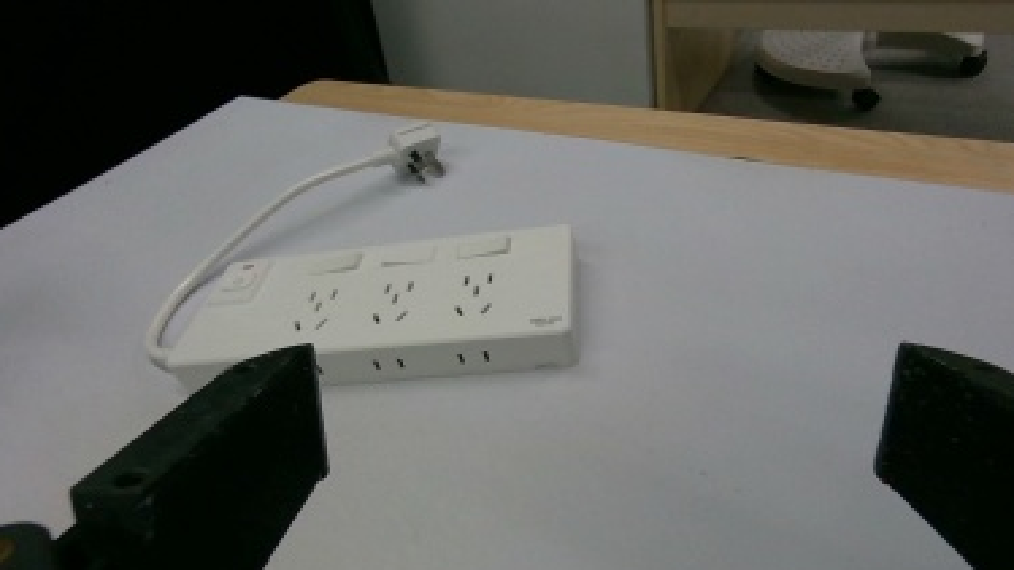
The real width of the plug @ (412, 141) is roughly 0.033 m.
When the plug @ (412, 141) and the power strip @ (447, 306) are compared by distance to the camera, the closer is the power strip.
